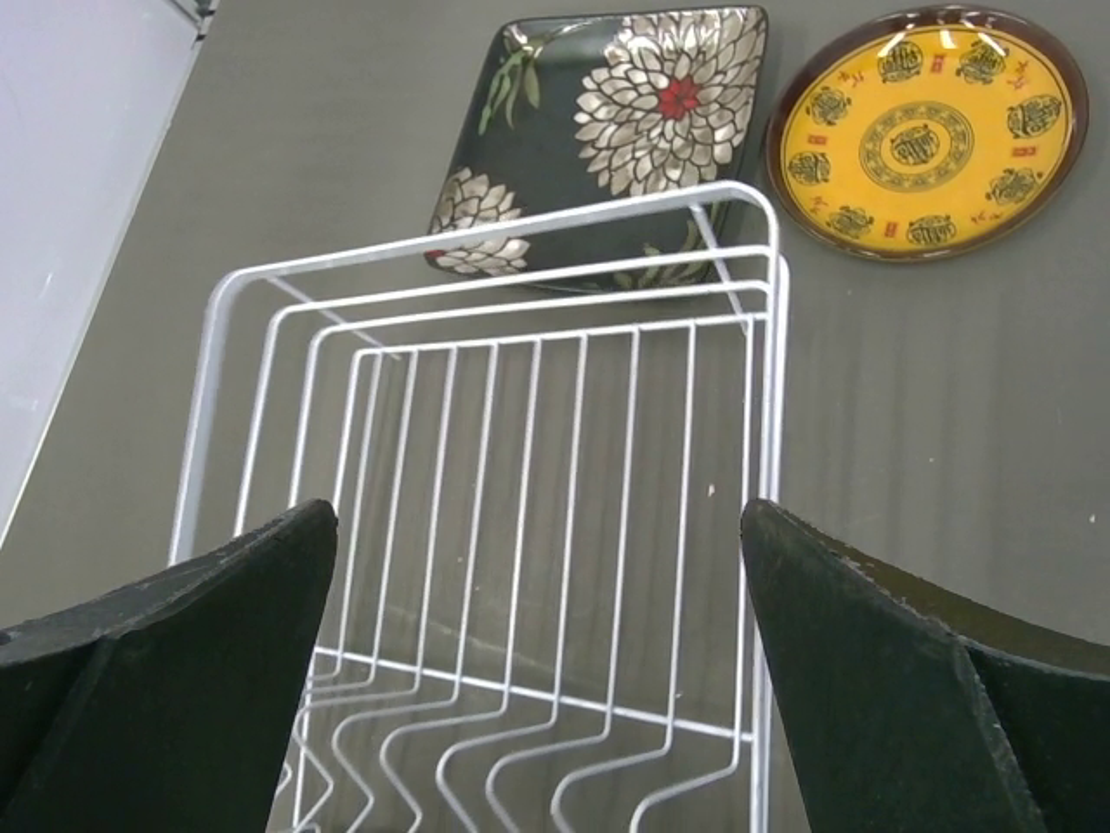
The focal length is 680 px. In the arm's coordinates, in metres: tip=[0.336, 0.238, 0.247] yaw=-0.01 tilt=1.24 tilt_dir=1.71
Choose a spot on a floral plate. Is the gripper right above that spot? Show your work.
Floral plate: pixel (595, 108)
Going straight down, the gripper lands at: (714, 597)
Offset right in the picture ≈ -0.050 m
Offset up in the picture ≈ 0.320 m
Picture right, in the arm's axes = (cos(yaw), sin(yaw)) = (cos(-0.01), sin(-0.01)) = (1.000, -0.010)
Picture up, in the arm's axes = (-sin(yaw), cos(yaw)) = (0.010, 1.000)
Move = offset right · picture right + offset up · picture up = -0.050 · (1.000, -0.010) + 0.320 · (0.010, 1.000) = (-0.047, 0.321) m
Target = tip + move = (0.336, 0.238) + (-0.047, 0.321) = (0.289, 0.559) m
Length of the move = √((-0.047)² + 0.321²) = 0.324 m
Lined up (within 0.02 m)? 0.324 ≥ 0.02, so no
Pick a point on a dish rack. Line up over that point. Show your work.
Dish rack: pixel (538, 464)
Going straight down, the gripper lands at: (714, 597)
Offset right in the picture ≈ -0.098 m
Offset up in the picture ≈ 0.081 m
Picture right, in the arm's axes = (cos(yaw), sin(yaw)) = (cos(-0.01), sin(-0.01)) = (1.000, -0.010)
Picture up, in the arm's axes = (-sin(yaw), cos(yaw)) = (0.010, 1.000)
Move = offset right · picture right + offset up · picture up = -0.098 · (1.000, -0.010) + 0.081 · (0.010, 1.000) = (-0.097, 0.082) m
Target = tip + move = (0.336, 0.238) + (-0.097, 0.082) = (0.239, 0.320) m
Length of the move = √((-0.097)² + 0.082²) = 0.127 m
Lined up before moving (within 0.02 m)? 0.127 ≥ 0.02, so no
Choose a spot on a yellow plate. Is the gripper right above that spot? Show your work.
Yellow plate: pixel (930, 129)
Going straight down, the gripper lands at: (714, 597)
Offset right in the picture ≈ 0.139 m
Offset up in the picture ≈ 0.242 m
Picture right, in the arm's axes = (cos(yaw), sin(yaw)) = (cos(-0.01), sin(-0.01)) = (1.000, -0.010)
Picture up, in the arm's axes = (-sin(yaw), cos(yaw)) = (0.010, 1.000)
Move = offset right · picture right + offset up · picture up = 0.139 · (1.000, -0.010) + 0.242 · (0.010, 1.000) = (0.141, 0.241) m
Target = tip + move = (0.336, 0.238) + (0.141, 0.241) = (0.477, 0.479) m
Length of the move = √(0.141² + 0.241²) = 0.279 m
Lined up (within 0.02 m)? 0.279 ≥ 0.02, so no
